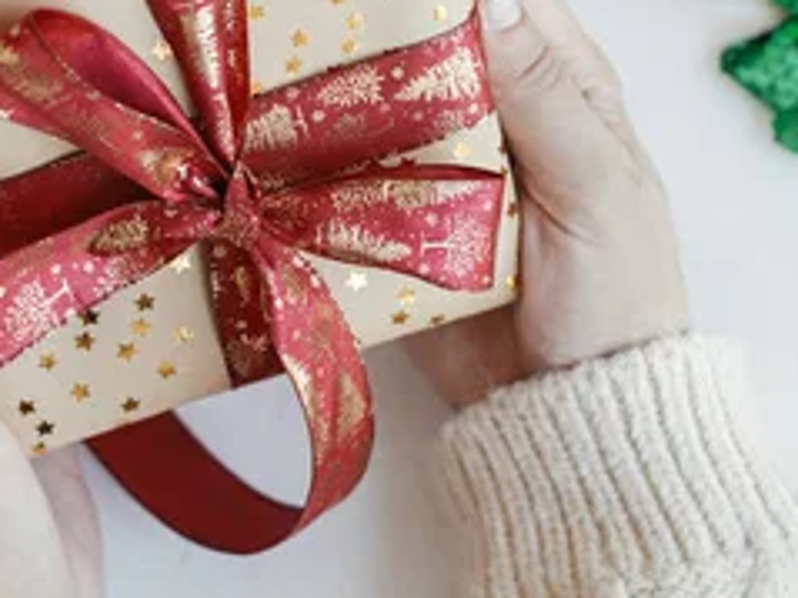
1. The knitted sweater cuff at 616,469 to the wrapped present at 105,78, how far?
199 millimetres
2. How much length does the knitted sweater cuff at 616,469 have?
89 millimetres
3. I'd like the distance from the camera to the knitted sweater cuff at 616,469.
772 millimetres
